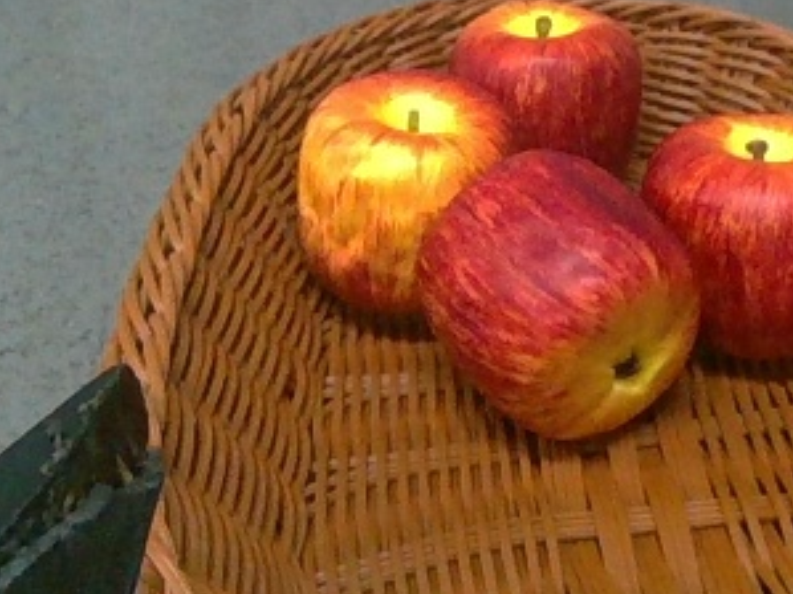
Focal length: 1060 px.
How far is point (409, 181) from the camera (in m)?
0.29
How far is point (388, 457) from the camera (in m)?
0.28
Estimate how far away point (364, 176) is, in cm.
29.5
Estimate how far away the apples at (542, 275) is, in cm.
27.5
